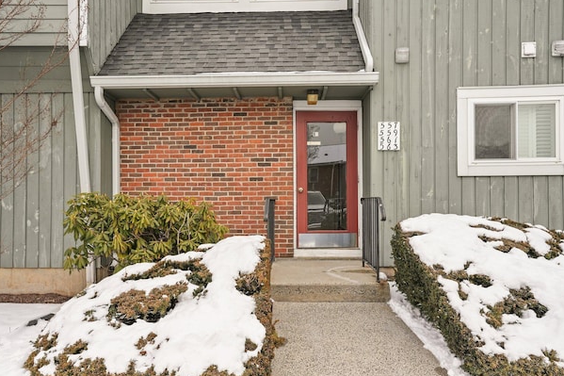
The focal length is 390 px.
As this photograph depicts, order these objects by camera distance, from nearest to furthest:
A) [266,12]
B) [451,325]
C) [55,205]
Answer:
[451,325]
[55,205]
[266,12]

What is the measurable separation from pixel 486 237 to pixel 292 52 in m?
3.20

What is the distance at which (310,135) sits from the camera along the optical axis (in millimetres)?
5553

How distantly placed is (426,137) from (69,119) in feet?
14.5

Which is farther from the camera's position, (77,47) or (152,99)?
(152,99)

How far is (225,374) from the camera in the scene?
2.25m

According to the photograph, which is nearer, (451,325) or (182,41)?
(451,325)

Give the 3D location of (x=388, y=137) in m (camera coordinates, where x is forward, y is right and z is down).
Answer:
(4.89, 1.32, -0.63)

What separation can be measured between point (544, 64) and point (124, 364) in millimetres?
5495

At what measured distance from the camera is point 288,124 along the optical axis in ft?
17.7

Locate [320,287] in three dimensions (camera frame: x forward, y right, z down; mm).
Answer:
(4033, 397, 1029)

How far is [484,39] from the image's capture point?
4.86m

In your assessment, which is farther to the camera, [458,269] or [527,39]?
[527,39]

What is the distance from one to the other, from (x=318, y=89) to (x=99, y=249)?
3.16 m

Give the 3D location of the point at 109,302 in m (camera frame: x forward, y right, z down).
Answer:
(2.98, -1.32, 0.88)

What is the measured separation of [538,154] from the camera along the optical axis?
486 centimetres

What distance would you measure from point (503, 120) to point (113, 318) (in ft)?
15.9

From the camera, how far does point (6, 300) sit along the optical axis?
4.49 metres

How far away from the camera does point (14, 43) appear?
4.20m

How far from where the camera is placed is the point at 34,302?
446 cm

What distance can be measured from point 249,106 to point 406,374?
3.80 meters

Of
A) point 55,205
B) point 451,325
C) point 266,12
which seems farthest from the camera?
point 266,12

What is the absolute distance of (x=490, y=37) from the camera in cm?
486
